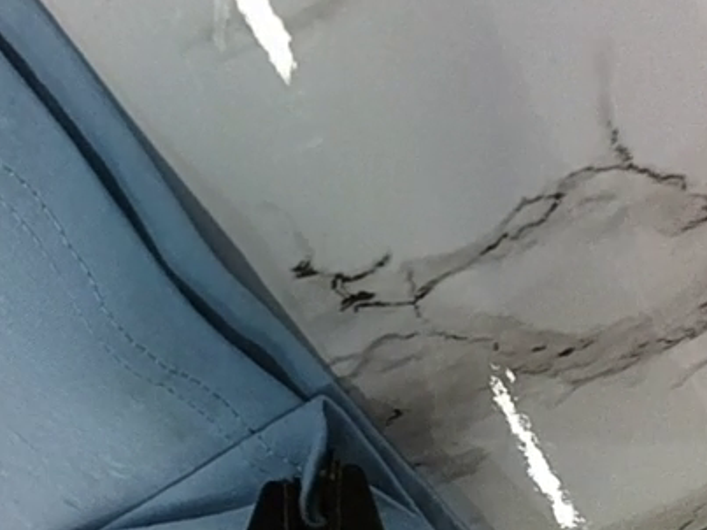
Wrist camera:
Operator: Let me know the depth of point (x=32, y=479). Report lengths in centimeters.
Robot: It's 12.5 cm away.
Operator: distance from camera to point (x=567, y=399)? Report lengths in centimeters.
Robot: I'd estimate 11.0 cm.
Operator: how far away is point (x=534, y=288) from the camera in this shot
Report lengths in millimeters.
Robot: It's 97 mm away.
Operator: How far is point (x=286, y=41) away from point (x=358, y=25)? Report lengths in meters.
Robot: Looks like 0.010 m.
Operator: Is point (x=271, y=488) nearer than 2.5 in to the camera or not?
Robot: no
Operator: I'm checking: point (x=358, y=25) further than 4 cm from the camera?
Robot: yes
